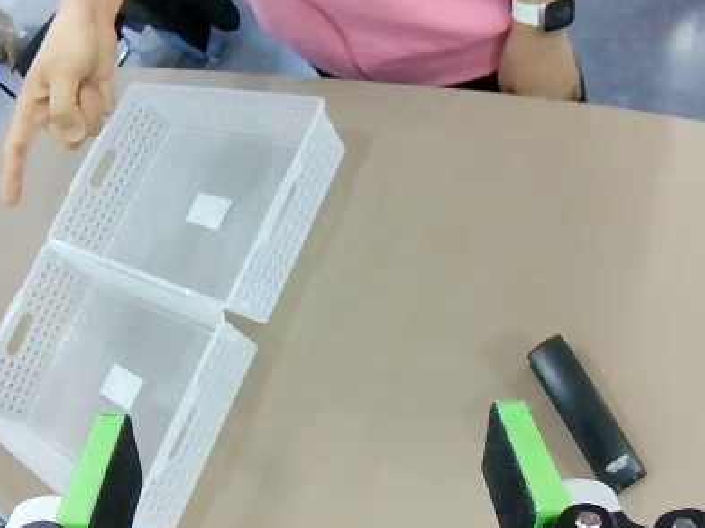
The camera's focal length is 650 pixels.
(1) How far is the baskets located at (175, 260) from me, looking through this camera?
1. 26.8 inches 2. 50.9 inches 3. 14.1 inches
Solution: 1.
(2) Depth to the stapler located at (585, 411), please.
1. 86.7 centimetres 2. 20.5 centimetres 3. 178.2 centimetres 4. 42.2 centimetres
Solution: 4.
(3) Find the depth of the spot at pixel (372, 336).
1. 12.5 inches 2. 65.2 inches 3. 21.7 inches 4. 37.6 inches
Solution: 3.
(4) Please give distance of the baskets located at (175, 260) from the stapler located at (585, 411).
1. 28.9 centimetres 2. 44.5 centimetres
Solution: 2.
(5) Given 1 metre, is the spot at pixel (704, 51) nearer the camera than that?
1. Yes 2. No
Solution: 2.
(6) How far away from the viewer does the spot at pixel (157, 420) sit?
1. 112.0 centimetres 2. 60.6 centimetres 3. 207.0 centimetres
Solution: 2.
